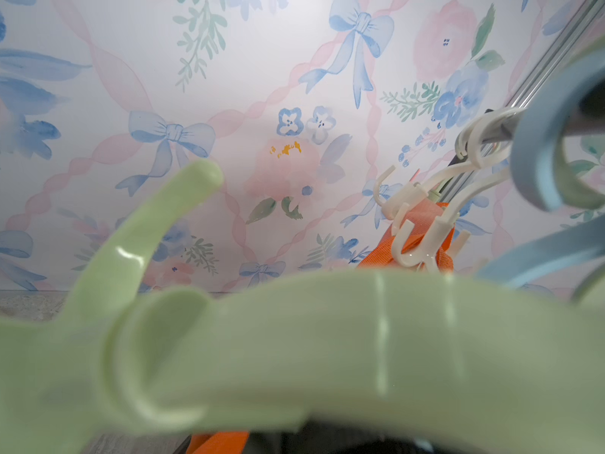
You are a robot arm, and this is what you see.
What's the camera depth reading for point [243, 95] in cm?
46.4 cm

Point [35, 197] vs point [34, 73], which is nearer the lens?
point [34, 73]

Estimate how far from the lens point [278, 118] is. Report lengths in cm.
51.6 cm

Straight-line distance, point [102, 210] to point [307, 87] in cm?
45.8 cm

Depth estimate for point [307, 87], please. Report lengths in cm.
50.5 cm

